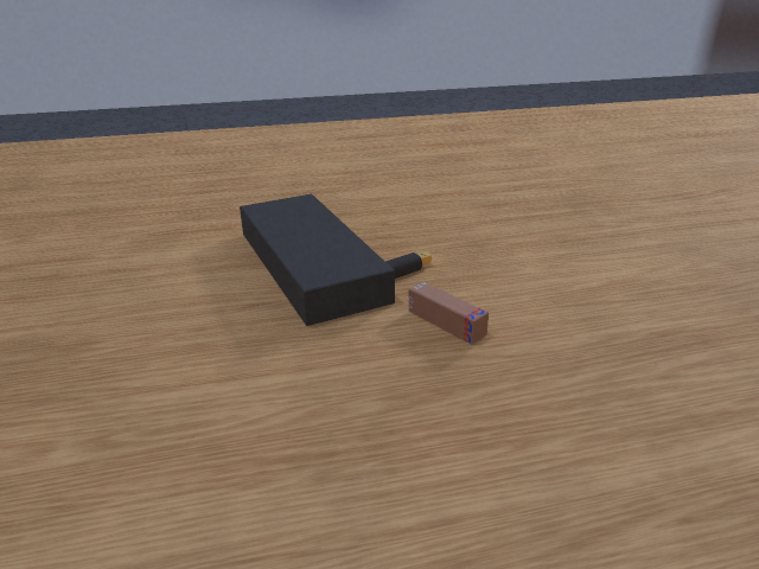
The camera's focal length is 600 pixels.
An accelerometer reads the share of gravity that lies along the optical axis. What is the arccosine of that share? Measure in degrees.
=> about 61°
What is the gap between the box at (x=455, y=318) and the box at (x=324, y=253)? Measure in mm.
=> about 14mm
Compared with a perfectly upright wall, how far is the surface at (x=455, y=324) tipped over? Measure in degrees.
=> about 0°
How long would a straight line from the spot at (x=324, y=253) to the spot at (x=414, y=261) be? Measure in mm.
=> about 71mm
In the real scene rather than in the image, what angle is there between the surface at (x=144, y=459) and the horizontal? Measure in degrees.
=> about 0°
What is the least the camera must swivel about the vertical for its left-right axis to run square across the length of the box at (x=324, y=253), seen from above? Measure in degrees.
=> about 25°
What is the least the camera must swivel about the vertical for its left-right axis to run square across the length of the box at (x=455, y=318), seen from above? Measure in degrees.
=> about 43°
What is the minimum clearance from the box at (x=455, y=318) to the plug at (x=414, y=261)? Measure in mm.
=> about 38mm
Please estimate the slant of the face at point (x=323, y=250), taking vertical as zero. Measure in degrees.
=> about 90°
